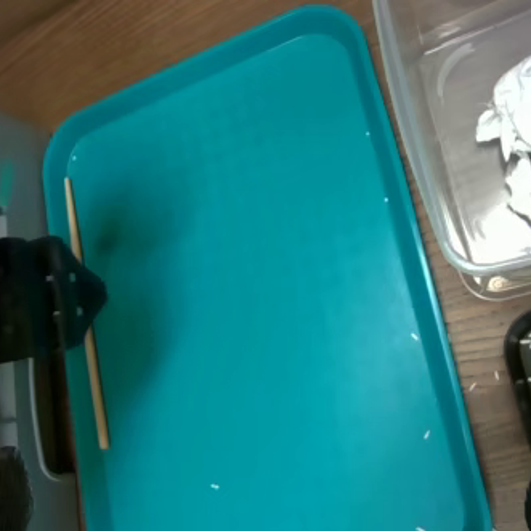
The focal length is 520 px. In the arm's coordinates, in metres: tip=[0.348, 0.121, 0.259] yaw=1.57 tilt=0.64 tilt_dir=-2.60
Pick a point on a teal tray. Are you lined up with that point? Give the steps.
Teal tray: at (286, 466)
Going straight down, the gripper lands at: (422, 380)
Offset right in the picture ≈ -0.095 m
Offset up in the picture ≈ -0.063 m
Picture right, in the arm's axes = (cos(yaw), sin(yaw)) = (cos(1.57), sin(1.57)) = (0.001, 1.000)
Picture up, in the arm's axes = (-sin(yaw), cos(yaw)) = (-1.000, 0.001)
Move = offset right × picture right + offset up × picture up = -0.095 × (0.001, 1.000) + (-0.063) × (-1.000, 0.001) = (0.063, -0.095) m
New position = tip + move = (0.348, 0.121) + (0.063, -0.095) = (0.411, 0.026) m
Distance to move = √(0.063² + (-0.095)²) = 0.114 m
Lined up (within 0.02 m)? 0.114 ≥ 0.02, so no
